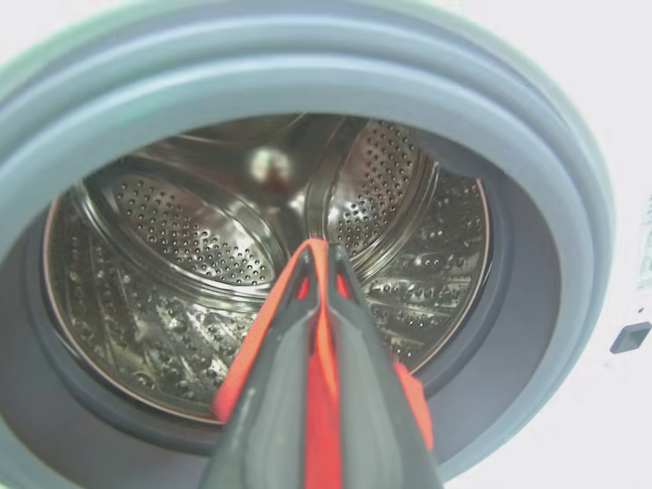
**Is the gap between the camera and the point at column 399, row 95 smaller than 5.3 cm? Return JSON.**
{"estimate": false}

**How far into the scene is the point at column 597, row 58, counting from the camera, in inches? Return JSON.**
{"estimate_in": 4.5}

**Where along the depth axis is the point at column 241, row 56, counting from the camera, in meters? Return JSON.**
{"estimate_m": 0.102}

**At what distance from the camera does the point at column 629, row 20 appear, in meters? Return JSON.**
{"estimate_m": 0.107}

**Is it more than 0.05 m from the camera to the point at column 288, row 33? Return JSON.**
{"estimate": true}

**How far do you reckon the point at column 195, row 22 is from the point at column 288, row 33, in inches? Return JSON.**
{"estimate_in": 1.1}

